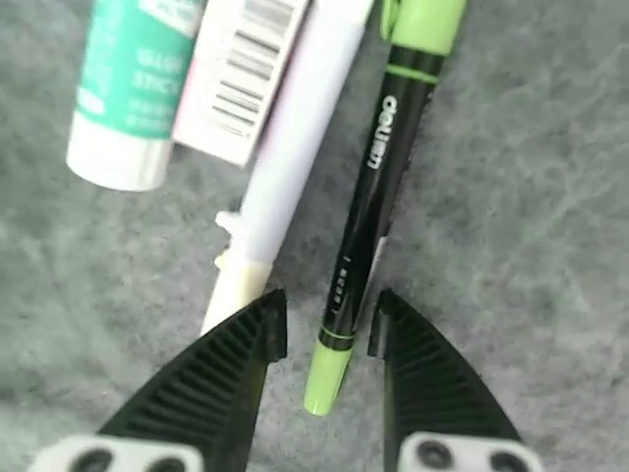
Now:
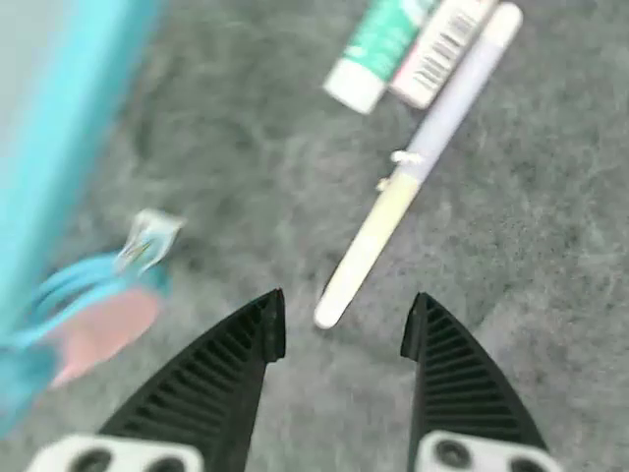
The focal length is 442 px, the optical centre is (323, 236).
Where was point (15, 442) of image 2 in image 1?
out of view
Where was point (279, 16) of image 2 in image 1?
out of view
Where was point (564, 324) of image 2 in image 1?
[535, 406]
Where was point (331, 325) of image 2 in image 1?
hidden
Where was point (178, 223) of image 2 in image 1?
out of view
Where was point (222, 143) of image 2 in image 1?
out of view
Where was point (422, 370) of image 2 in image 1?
on the gripper
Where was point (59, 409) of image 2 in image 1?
out of view
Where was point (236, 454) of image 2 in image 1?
on the gripper
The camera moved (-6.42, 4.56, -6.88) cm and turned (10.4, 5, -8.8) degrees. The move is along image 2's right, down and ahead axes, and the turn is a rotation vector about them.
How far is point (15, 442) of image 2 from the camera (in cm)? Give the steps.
Same point in image 1: out of view, so can't triangulate
Depth ≈ 21.2 cm
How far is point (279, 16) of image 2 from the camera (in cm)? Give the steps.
Same point in image 1: out of view, so can't triangulate
Depth ≈ 17.3 cm
